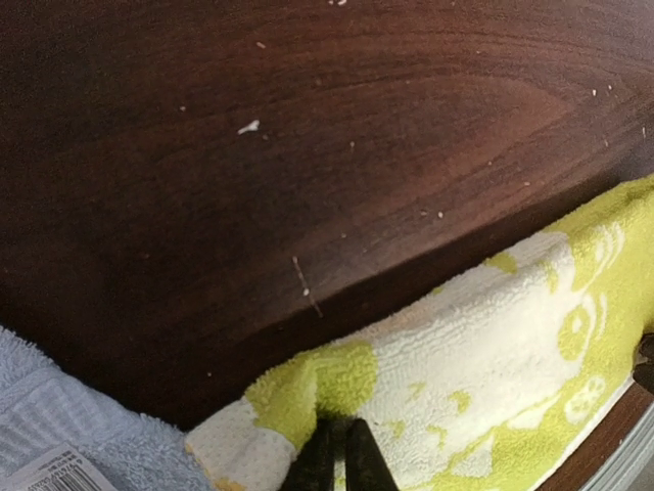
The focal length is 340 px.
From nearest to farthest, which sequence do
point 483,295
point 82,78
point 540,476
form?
point 82,78
point 483,295
point 540,476

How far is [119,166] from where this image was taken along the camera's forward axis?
0.071 m

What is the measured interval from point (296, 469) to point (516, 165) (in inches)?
4.57

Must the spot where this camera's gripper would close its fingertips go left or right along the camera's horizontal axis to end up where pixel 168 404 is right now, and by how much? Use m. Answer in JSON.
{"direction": "left", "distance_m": 0.048}

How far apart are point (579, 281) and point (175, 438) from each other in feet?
0.486

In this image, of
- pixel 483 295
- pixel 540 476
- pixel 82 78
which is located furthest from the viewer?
pixel 540 476

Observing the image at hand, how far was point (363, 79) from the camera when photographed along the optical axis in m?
0.088

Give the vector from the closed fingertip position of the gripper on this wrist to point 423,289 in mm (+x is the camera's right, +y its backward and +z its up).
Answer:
(26, -9, 43)

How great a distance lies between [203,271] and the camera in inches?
3.22

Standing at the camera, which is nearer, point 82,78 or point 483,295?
point 82,78

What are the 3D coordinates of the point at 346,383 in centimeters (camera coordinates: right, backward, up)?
(0.3, -8.2, -3.2)

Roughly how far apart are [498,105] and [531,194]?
1.38 inches

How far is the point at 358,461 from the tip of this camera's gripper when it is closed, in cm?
2.4

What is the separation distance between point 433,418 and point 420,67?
0.355 ft

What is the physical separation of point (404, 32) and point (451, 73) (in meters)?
0.020

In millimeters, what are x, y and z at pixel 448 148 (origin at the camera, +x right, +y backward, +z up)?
(35, -99, 33)

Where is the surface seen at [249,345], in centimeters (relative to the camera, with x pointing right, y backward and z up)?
(-2.3, -8.8, -2.4)

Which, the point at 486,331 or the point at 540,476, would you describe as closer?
the point at 486,331

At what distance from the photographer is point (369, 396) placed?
84mm

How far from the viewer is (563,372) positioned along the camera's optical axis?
4.70 inches

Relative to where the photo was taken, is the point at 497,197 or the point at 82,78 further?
the point at 497,197

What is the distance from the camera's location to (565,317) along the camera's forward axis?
11.3cm

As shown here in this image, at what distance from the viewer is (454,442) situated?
0.101m

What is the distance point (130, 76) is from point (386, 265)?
87mm

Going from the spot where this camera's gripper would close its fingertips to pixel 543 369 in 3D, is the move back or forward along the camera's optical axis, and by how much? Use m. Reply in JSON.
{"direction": "forward", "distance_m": 0.020}

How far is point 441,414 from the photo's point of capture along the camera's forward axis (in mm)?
97

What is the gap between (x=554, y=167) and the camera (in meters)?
0.115
